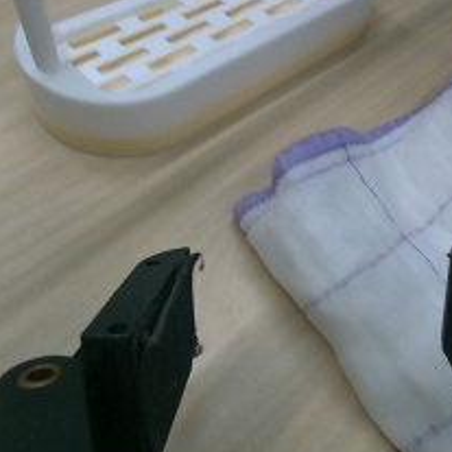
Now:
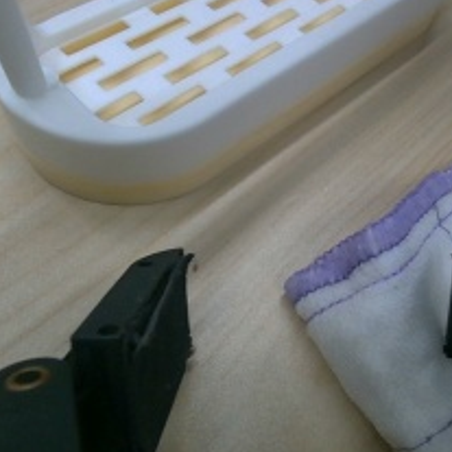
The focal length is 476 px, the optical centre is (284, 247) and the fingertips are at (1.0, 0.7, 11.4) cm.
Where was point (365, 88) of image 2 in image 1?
[305, 80]
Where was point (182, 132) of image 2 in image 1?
[159, 97]
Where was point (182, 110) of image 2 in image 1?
[159, 83]
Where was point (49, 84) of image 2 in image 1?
[61, 63]
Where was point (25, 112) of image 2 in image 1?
[42, 81]
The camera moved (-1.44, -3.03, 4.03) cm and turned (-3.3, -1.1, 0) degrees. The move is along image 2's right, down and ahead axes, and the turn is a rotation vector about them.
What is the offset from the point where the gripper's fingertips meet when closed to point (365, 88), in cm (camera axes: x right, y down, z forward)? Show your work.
Same point in image 1: (305, 80)
Lens distortion: small
Without the rotation = (305, 80) rotated by (3.3, 1.1, 0) degrees = (315, 48)
Disparity in x = 315 - 365 = -50 px
Pixels from centre = 315 - 284 = 31 px
Depth = (focal length × move right - pixels from centre × move ahead) / disparity = (476 × (-1.44) - 31 × 4.03) / (-50) = (-685.44 - 124.93) / (-50) = -810.37 / (-50) = 16.2 cm
Right of the camera = (x - centre x) × depth / focal length = (365 - 284) × 16.2 / 476 = 2.8 cm
Down from the camera = (y - centre y) × depth / focal length = (88 - 247) × 16.2 / 476 = -5.4 cm
From the fingertips = (right, down, depth) - fingertips = (2.8, -5.4, 16.2) - (1.0, 0.7, 11.4) = (1.8, -6.1, 4.8) cm
Would the fingertips close on that exact spot? no
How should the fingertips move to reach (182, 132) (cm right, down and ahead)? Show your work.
Same point in image 1: (159, 97)
Lens distortion: small
Without the rotation = (159, 97) rotated by (3.3, 1.1, 0) degrees = (166, 67)
Disparity in y = 67 - 132 = -65 px
Pixels from centre = 67 - 247 = -180 px
Depth = (focal length × move down - pixels from centre × move ahead) / disparity = (476 × (-3.03) - (-180) × 4.03) / (-65) = (-1442.28 - (-725.4)) / (-65) = -716.88 / (-65) = 11.0 cm
Right of the camera = (x - centre x) × depth / focal length = (182 - 284) × 11.0 / 476 = -2.4 cm
Down from the camera = (y - centre y) × depth / focal length = (132 - 247) × 11.0 / 476 = -2.7 cm
From the fingertips = (right, down, depth) - fingertips = (-2.4, -2.7, 11.0) - (1.0, 0.7, 11.4) = (-3.4, -3.4, -0.4) cm
Would the fingertips close on that exact spot? no
